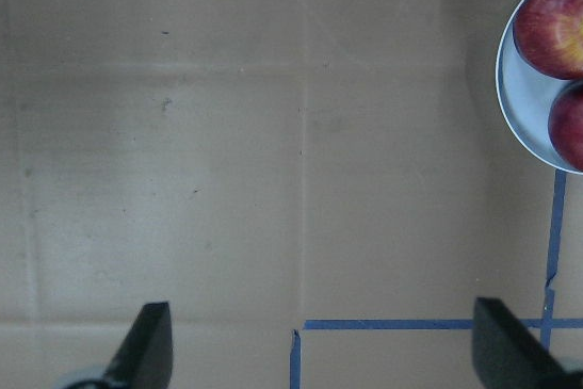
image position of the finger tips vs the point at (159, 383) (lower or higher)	higher
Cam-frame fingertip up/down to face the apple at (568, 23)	up
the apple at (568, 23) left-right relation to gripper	right
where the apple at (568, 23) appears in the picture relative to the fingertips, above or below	above
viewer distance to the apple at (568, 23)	0.356 meters
